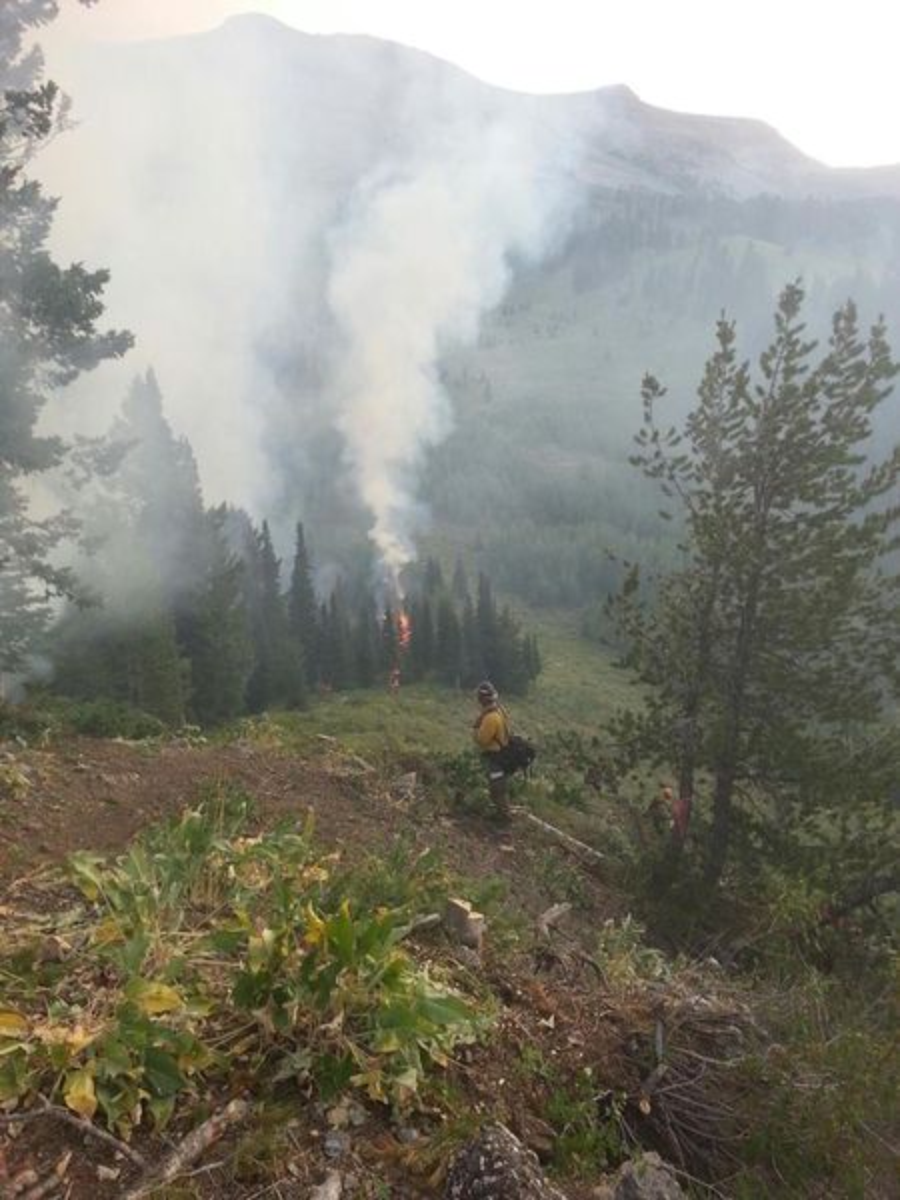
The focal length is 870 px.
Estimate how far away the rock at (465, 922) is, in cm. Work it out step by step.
Edges: (451, 897), (480, 952)
Physical size: about 33.3 cm
Size in the image = sqrt((480 - 451)^2 + (952 - 897)^2) = 62 px
Depth = focal length * physical size / size in the image = 870 * 33.3 / 62 = 467.3 cm
